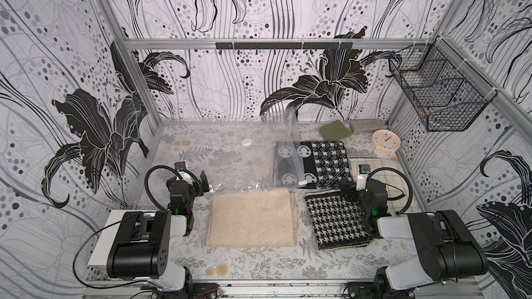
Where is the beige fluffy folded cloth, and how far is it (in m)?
(248, 218), 0.885 m
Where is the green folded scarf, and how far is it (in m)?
(335, 130), 1.151 m
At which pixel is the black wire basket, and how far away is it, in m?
(440, 84), 0.924 m
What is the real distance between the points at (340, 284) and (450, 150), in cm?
61.9
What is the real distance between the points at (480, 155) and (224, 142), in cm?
95.5
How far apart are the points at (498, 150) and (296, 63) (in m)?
0.73
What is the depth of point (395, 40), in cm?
94.7
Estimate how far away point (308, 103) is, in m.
1.20
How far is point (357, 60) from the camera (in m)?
1.02
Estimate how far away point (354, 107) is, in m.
1.21
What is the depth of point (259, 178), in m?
1.03
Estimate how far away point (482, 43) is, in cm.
75.8
